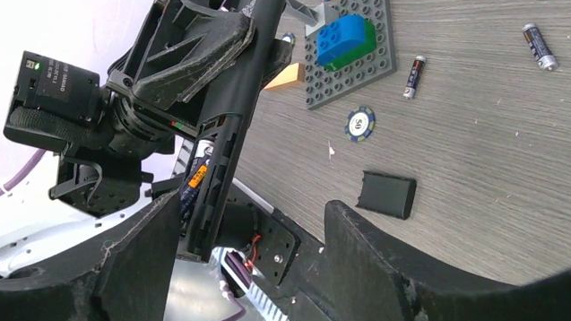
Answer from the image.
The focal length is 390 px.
left or right for the battery at (540, 49)
Format: JSON
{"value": "right"}

What's the distance from my viewpoint to the battery at (540, 49)? Give it in millimetres. Roughly is fine. Format: JSON
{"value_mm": 293}

